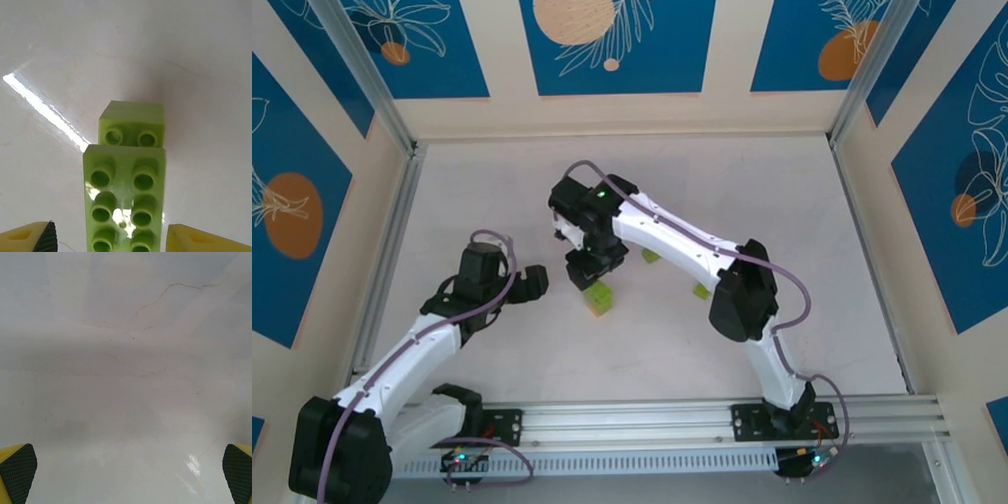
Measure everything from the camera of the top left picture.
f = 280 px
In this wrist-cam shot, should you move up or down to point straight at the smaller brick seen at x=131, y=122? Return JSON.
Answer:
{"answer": "up"}
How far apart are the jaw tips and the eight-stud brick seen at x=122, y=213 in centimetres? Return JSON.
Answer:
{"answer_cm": 2.0}
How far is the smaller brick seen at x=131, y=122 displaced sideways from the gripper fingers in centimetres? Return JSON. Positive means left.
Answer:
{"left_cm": -1.0}
